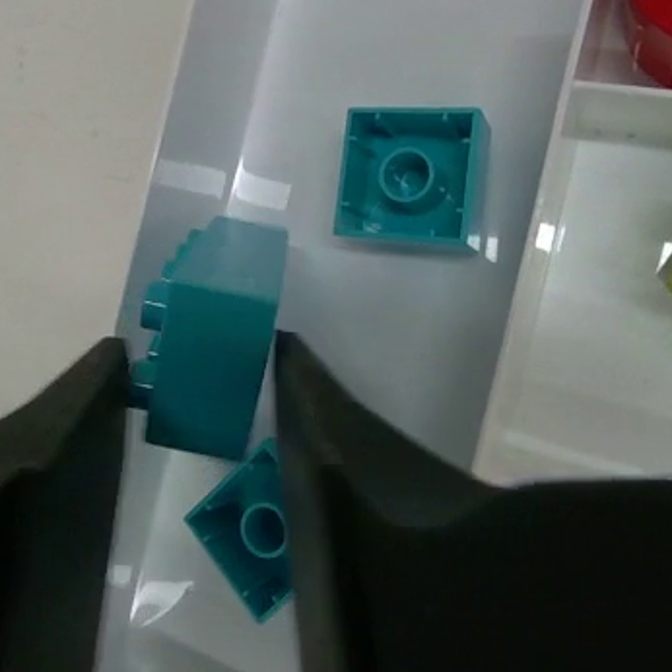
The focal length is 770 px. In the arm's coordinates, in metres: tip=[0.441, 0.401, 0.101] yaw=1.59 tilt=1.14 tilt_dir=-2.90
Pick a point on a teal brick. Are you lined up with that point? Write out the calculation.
Teal brick: at (214, 338)
Going straight down, the gripper lands at: (200, 351)
Error right in the picture ≈ 0.012 m
Error up in the picture ≈ 0.001 m
Picture right, in the arm's axes = (cos(yaw), sin(yaw)) = (cos(1.59), sin(1.59)) = (-0.019, 1.000)
Picture up, in the arm's axes = (-sin(yaw), cos(yaw)) = (-1.000, -0.019)
Move = error right × picture right + error up × picture up = 0.012 × (-0.019, 1.000) + 0.001 × (-1.000, -0.019) = (-0.001, 0.012) m
New position = tip + move = (0.441, 0.401) + (-0.001, 0.012) = (0.440, 0.413) m
Length of the move = √((-0.001)² + 0.012²) = 0.012 m
Lined up (within 0.02 m)? 0.012 < 0.02, so yes
